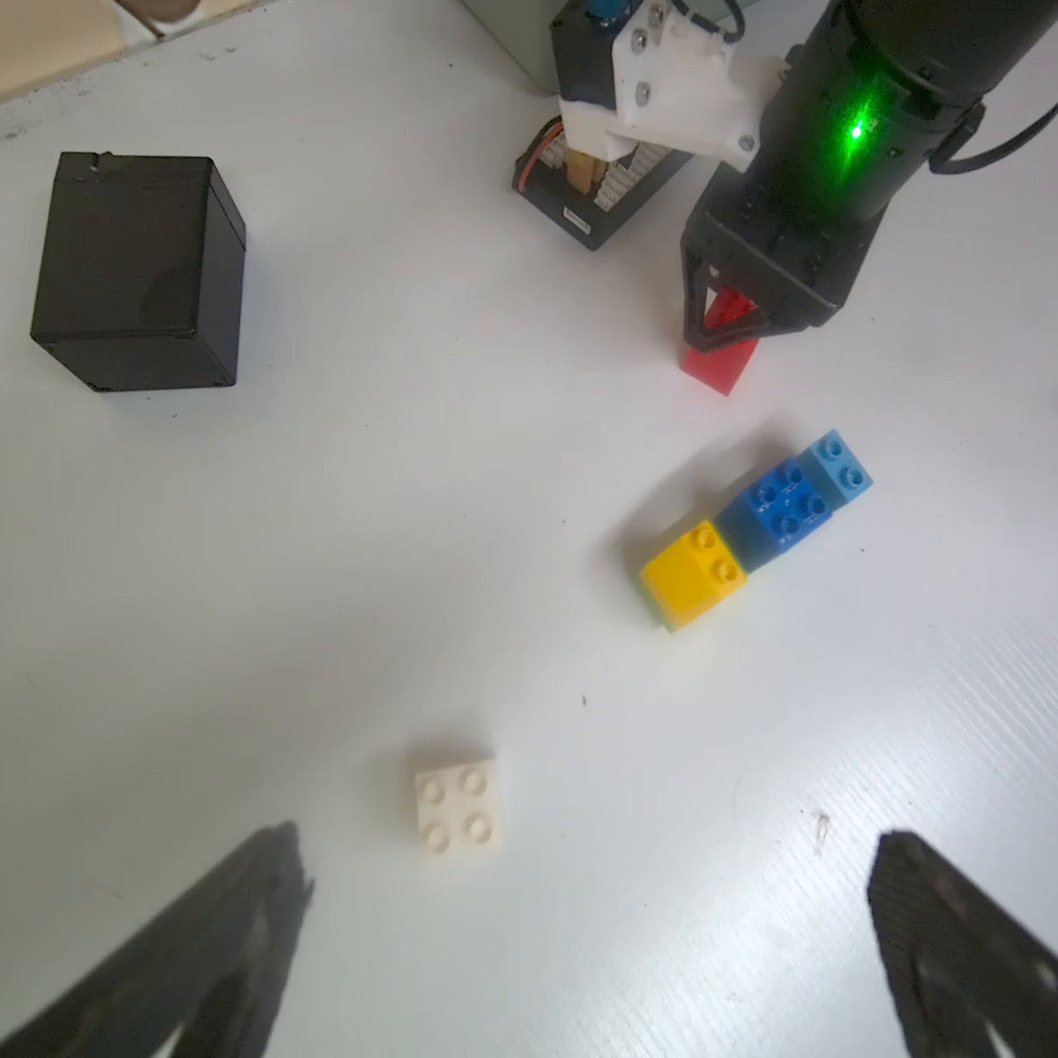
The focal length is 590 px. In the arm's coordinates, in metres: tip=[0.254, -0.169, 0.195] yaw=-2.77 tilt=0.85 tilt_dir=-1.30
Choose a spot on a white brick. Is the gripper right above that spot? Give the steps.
White brick: at (458, 807)
Where the gripper would land: (542, 806)
Offset right in the picture ≈ -0.033 m
Offset up in the picture ≈ 0.002 m
Picture right, in the arm's axes = (cos(yaw), sin(yaw)) = (cos(-2.77), sin(-2.77)) = (-0.932, -0.363)
Picture up, in the arm's axes = (-sin(yaw), cos(yaw)) = (0.363, -0.932)
Move = offset right * picture right + offset up * picture up = -0.033 * (-0.932, -0.363) + 0.002 * (0.363, -0.932) = (0.031, 0.010) m
New position = tip + move = (0.254, -0.169) + (0.031, 0.010) = (0.285, -0.159) m
Length of the move = sqrt(0.031^2 + 0.010^2) = 0.033 m
Lined up (within 0.02 m)? 0.033 >= 0.02, so no
